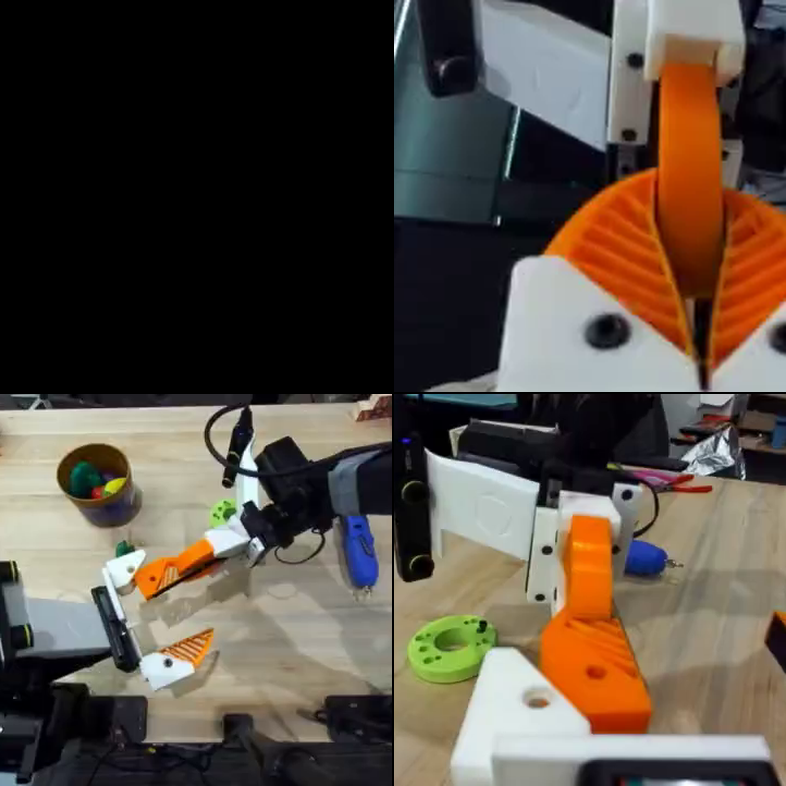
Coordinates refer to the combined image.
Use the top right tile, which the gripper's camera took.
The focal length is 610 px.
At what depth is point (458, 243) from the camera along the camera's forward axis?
193.7 centimetres

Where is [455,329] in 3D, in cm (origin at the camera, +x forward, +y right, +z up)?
(186.5, -37.6, -37.9)

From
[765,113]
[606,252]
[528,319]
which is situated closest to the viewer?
[528,319]

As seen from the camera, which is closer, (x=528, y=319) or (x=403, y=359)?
(x=528, y=319)

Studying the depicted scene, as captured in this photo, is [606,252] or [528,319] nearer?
[528,319]

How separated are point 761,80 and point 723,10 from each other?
0.12 meters

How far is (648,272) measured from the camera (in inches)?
5.60

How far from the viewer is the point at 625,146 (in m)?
0.29

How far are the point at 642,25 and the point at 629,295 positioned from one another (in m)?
0.15

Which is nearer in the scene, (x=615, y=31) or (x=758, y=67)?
(x=615, y=31)

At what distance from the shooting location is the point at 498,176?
323.2cm

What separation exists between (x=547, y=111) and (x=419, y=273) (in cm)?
166.6

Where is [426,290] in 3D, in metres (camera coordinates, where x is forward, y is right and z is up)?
(1.893, -0.461, -0.271)

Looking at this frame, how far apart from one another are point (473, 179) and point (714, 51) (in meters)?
3.09

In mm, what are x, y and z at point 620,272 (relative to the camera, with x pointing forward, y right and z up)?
(142, 7, -17)

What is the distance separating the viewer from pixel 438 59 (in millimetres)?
350

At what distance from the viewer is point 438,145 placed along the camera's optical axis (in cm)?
326.6

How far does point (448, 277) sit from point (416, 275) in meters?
0.09

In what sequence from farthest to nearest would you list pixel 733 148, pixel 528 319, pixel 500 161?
1. pixel 500 161
2. pixel 733 148
3. pixel 528 319

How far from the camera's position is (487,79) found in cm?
35.1

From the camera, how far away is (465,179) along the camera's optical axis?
3.24m

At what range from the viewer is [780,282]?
0.442 ft
